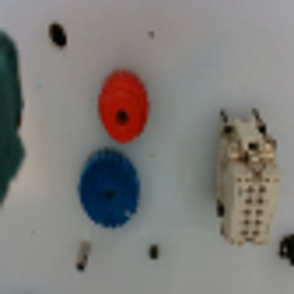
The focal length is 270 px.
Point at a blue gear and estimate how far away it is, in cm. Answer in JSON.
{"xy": [110, 183], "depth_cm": 32.3}
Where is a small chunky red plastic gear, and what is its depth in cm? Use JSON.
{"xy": [124, 103], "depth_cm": 28.1}
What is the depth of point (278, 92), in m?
0.30
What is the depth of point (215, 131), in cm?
32.1
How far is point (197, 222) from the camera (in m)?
0.36
